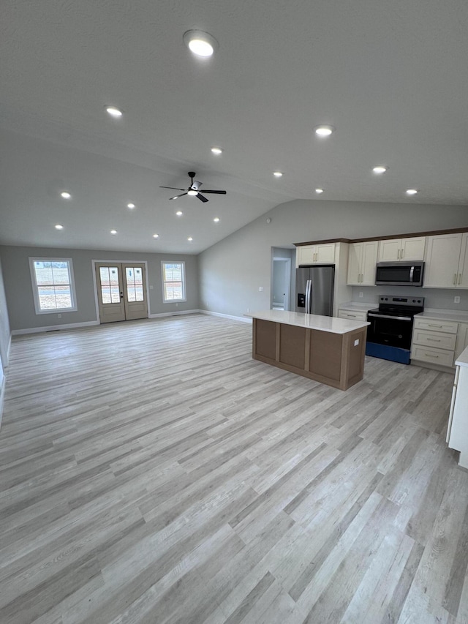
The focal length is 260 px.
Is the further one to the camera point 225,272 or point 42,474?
point 225,272

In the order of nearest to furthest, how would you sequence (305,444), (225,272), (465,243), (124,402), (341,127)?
(341,127), (305,444), (124,402), (465,243), (225,272)

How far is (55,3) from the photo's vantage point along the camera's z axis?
1122 mm

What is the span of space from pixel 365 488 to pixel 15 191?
6474 mm

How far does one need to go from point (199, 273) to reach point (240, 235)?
8.95 feet

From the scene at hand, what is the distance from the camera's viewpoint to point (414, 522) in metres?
1.71

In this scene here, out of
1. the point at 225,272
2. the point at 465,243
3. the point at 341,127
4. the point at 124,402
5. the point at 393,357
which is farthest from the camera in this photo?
the point at 225,272

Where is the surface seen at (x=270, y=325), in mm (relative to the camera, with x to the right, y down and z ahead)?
(637, 244, 4543)

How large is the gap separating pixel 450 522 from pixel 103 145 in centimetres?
526

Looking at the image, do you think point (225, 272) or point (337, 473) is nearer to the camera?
point (337, 473)

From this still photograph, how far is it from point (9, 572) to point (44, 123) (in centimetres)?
388

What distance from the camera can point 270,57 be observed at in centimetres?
131

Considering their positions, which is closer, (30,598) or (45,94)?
(30,598)

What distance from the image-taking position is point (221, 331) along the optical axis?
7.23m

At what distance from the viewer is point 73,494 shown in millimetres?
1956

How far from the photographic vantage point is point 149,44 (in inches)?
52.4

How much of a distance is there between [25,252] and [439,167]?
8.90 metres

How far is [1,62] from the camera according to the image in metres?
1.59

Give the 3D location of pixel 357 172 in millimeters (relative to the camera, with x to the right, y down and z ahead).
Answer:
(1399, -1576, 2914)

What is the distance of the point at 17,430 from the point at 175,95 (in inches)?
138

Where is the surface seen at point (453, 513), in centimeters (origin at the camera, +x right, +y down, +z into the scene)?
(150, 138, 177)

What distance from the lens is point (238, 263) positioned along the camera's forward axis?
8.53m

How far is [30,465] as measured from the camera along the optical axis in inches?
88.8
